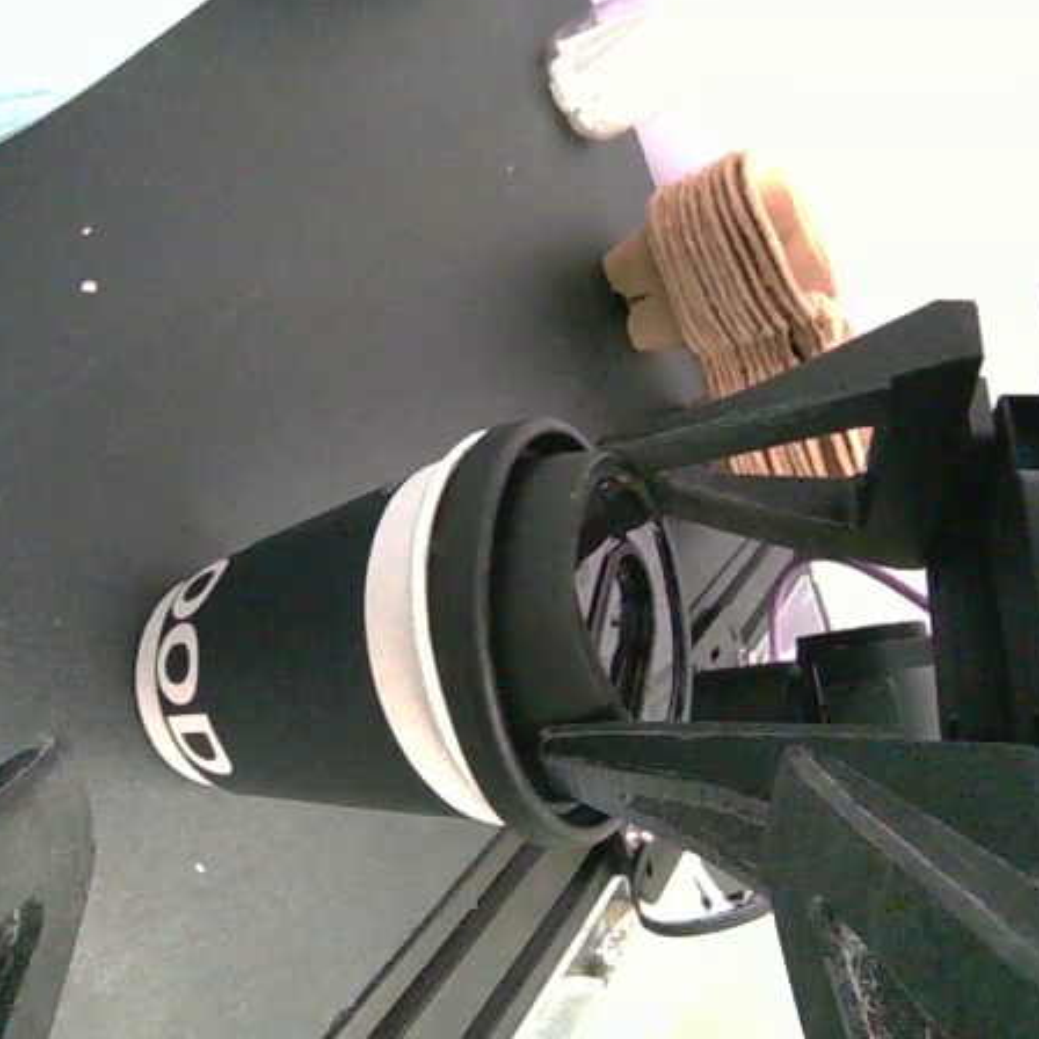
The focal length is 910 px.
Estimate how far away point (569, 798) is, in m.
0.17
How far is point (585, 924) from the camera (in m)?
0.37
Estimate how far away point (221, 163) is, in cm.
31.1
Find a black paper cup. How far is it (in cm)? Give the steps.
Pixel: (342, 662)
Opposite edges: (370, 808), (425, 469)
Apparent span = sqrt((425 - 370)^2 + (808 - 469)^2) = 343 px
Physical span: about 7.2 cm
Depth = focal length * physical span / apparent span = 910 * 7.2 / 343 = 19.1 cm
